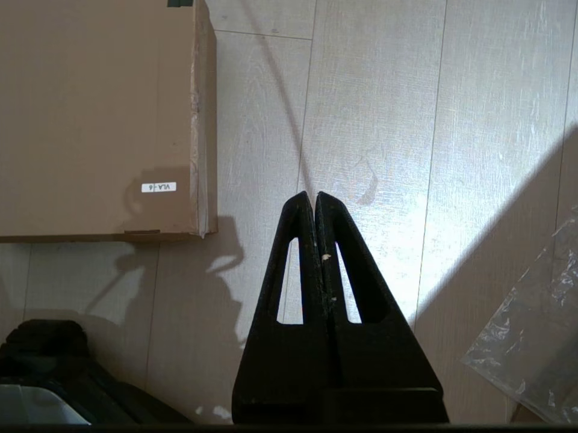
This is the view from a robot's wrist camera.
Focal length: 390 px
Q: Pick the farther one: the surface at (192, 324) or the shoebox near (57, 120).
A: surface at (192, 324)
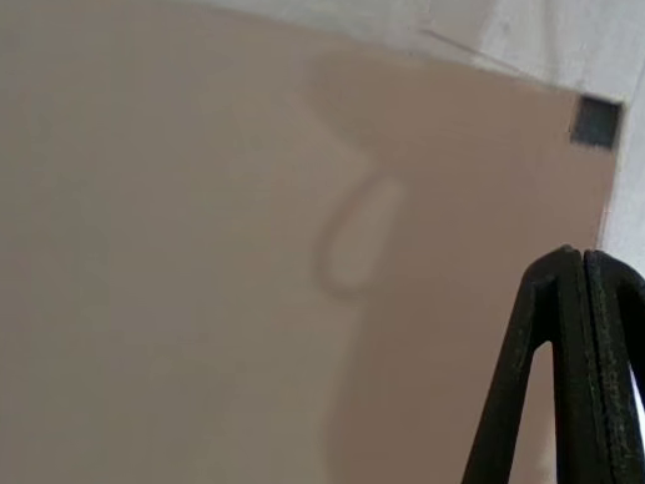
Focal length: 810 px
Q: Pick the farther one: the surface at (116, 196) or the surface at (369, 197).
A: surface at (369, 197)
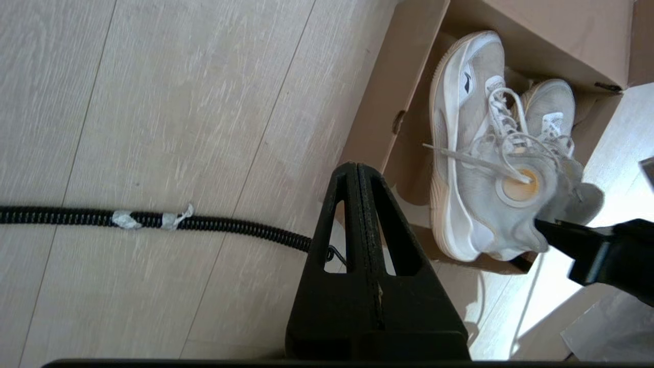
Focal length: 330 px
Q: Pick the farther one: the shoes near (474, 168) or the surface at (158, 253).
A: surface at (158, 253)
